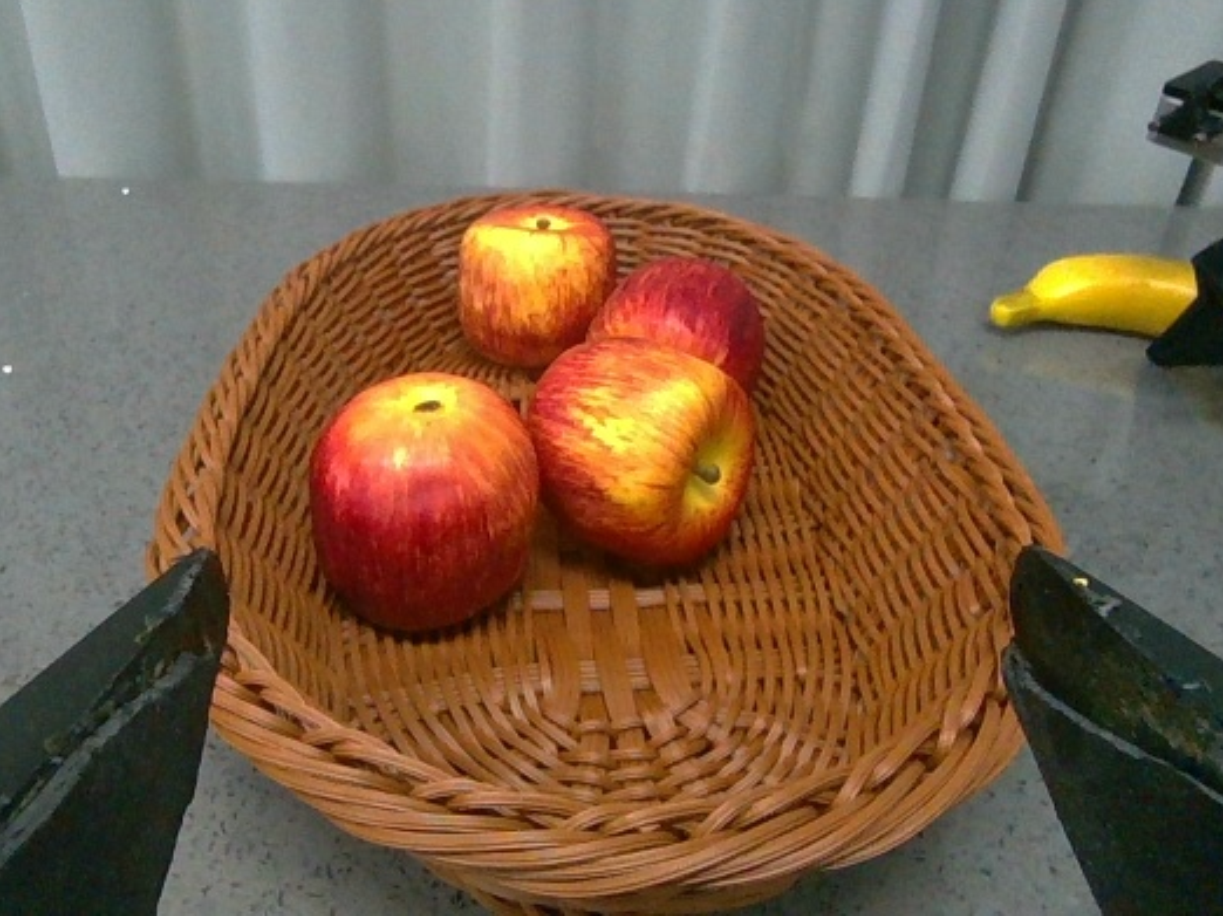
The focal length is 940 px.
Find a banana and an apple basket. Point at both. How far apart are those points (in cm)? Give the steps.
Banana: pixel (1111, 289), depth ≈ 47.5 cm
Apple basket: pixel (736, 727), depth ≈ 24.9 cm
Gap across the image ≈ 28.0 cm
Depth gap = 47.5 − 24.9 = 22.6 cm
Total distance = √(gap across the image² + depth gap²) = √(28.0² + 22.6²) = 36.0 cm
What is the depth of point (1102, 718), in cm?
8.2
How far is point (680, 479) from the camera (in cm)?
27.6
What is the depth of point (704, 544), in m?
0.291
